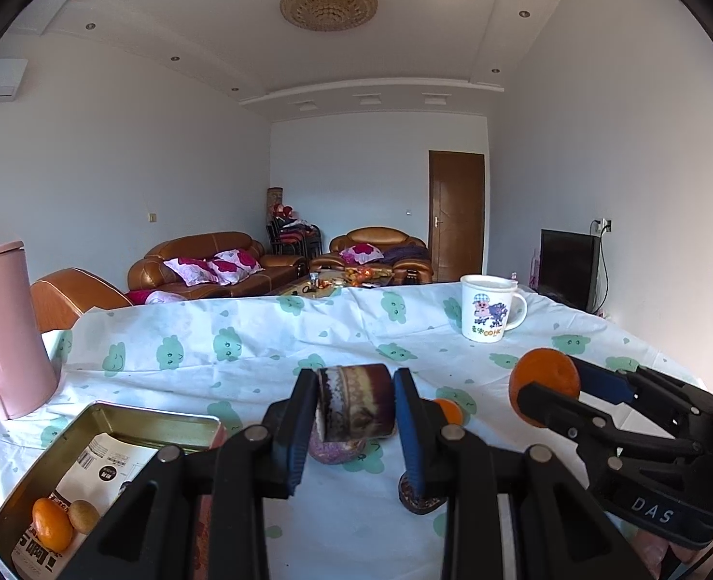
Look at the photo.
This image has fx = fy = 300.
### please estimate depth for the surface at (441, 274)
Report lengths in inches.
171.6

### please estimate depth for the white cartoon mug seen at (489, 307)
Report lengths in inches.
16.7

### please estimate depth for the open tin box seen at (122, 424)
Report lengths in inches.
7.3

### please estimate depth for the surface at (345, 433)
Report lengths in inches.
4.1

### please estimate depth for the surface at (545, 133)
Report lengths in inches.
76.8

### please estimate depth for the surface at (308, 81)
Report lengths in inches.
124.2

